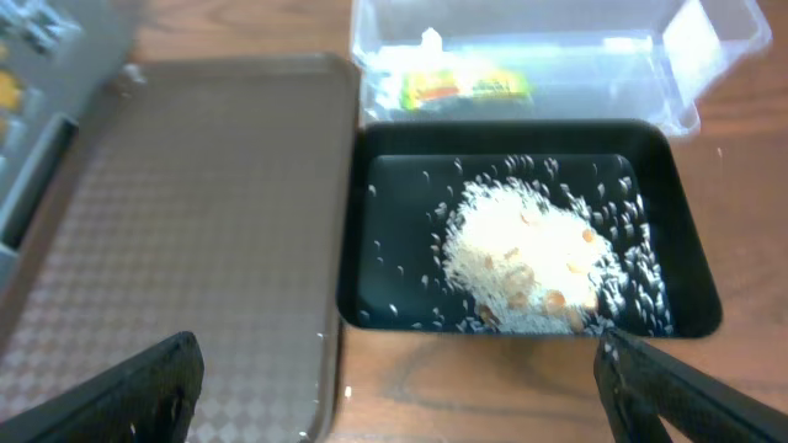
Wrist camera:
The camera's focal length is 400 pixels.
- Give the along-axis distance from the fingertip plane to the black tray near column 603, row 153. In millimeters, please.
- Something like 292 mm.
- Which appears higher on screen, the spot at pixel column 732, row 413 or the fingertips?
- In the photo, the fingertips appear higher than the spot at pixel column 732, row 413.
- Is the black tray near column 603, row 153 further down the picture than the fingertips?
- No.
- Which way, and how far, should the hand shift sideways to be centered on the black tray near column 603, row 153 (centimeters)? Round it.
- About 20 cm right, I think.
